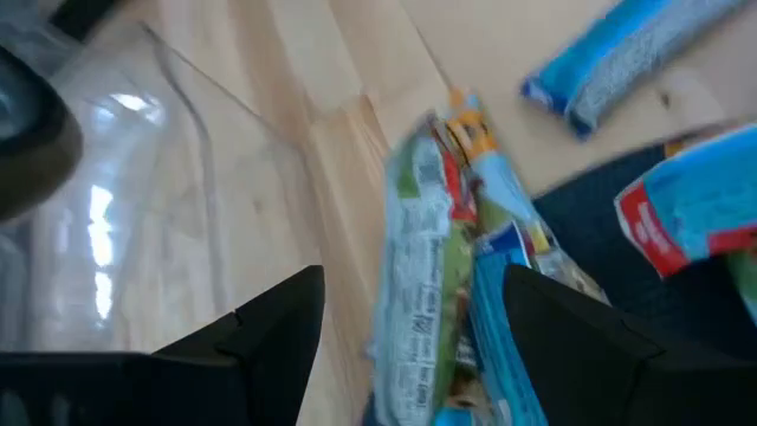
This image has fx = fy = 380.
(1) How much does the wrist need to advance for the fingertips to be even with the green-and-white bar seen at x=416, y=237?
[a] 3.7 cm
[b] 0.9 cm
[c] 0.4 cm
[d] 1.8 cm
Solution: [a] 3.7 cm
